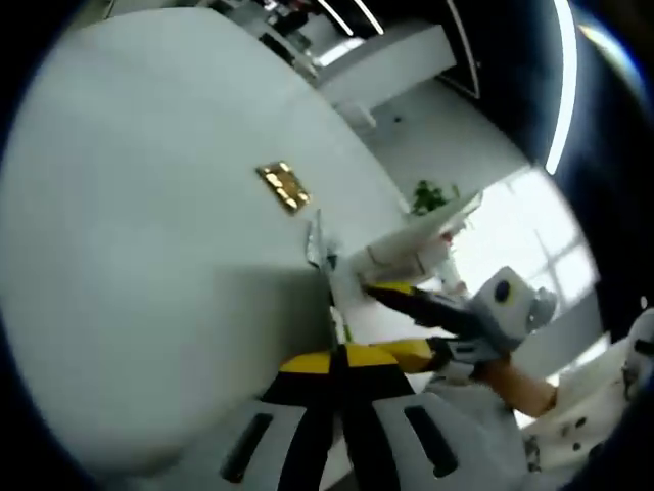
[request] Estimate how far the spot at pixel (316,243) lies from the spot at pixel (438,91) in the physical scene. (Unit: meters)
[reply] That's roughly 3.973 meters.
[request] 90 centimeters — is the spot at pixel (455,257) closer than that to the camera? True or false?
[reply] false
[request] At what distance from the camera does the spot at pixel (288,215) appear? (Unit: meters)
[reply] 0.214 meters or so.
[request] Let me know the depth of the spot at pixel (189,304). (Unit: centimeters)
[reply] It's about 9.5 centimeters away.
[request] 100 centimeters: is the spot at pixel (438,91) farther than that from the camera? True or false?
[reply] true
